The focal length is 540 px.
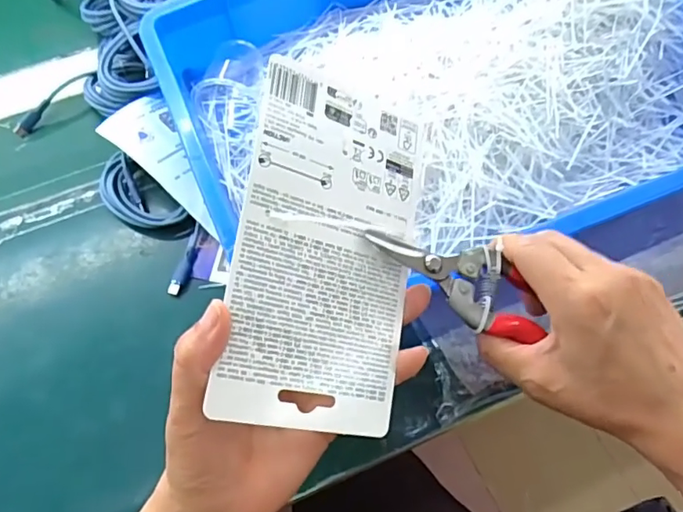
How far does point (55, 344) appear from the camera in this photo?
15.99 inches

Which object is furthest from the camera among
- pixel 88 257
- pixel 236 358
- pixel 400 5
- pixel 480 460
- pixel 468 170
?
pixel 480 460

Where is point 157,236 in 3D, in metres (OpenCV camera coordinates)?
(-0.151, -0.016, 0.443)

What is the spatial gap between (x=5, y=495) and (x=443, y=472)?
2.871 ft

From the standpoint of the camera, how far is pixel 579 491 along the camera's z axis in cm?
91.9

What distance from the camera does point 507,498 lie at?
1.001 m

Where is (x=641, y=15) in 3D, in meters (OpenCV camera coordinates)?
(0.240, -0.194, 0.445)

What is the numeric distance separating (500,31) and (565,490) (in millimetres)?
804

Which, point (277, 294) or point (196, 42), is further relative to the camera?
point (196, 42)

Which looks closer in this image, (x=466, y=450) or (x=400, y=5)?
(x=400, y=5)

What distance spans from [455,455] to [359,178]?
91.1 centimetres

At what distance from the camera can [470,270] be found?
0.979ft

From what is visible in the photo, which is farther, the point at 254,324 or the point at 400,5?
the point at 400,5

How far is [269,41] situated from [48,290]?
0.275 metres

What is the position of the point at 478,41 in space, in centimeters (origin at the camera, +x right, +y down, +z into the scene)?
(10.6, -16.7, 42.7)

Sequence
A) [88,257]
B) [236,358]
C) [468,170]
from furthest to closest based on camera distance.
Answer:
[88,257] > [468,170] > [236,358]

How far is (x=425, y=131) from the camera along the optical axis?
39.8cm

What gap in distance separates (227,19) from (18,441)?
36.1 centimetres

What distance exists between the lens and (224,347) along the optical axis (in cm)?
23.6

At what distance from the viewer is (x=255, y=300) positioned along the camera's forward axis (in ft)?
0.823

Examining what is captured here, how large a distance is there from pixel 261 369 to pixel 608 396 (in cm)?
16.6

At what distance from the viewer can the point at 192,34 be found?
17.57 inches

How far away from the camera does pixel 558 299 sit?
0.275m
